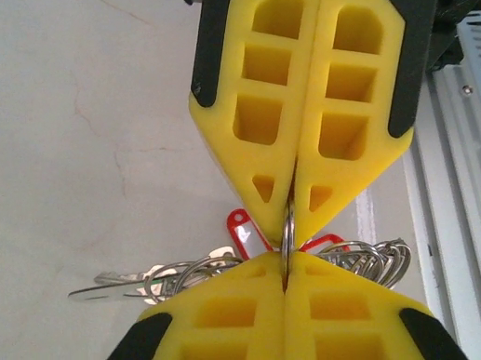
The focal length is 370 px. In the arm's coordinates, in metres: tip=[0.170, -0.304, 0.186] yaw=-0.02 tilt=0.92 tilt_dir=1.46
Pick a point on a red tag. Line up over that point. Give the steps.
Red tag: at (244, 234)
Where the gripper would land: (260, 302)
Gap right in the picture ≈ -0.012 m
Gap up in the picture ≈ 0.045 m
Picture right, in the arm's axes = (cos(yaw), sin(yaw)) = (cos(-0.02), sin(-0.02)) = (1.000, -0.020)
Picture up, in the arm's axes = (-sin(yaw), cos(yaw)) = (0.020, 1.000)
Move = gap right × picture right + gap up × picture up = -0.012 × (1.000, -0.020) + 0.045 × (0.020, 1.000) = (-0.011, 0.045) m
New position = tip + move = (0.170, -0.304) + (-0.011, 0.045) = (0.159, -0.259) m
Length of the move = √((-0.011)² + 0.045²) = 0.046 m
Lined up before moving (within 0.02 m)? 0.046 ≥ 0.02, so no
